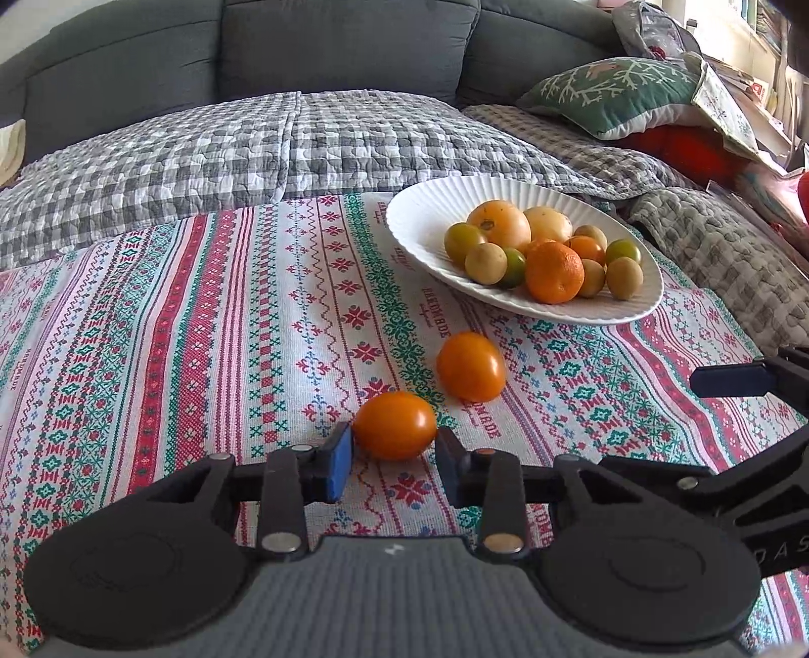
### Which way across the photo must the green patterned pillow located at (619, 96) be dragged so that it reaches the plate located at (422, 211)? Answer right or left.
left

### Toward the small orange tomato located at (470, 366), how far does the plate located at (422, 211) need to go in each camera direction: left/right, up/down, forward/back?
0.014 m right, then 0.115 m down, then 0.102 m back

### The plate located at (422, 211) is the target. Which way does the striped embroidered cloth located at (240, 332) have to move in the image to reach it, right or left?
right

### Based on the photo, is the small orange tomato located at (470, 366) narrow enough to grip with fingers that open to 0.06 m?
yes

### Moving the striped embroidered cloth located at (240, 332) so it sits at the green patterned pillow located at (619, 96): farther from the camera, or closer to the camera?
farther

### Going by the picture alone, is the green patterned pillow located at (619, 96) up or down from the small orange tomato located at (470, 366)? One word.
up

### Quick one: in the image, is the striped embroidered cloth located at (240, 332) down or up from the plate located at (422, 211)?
down

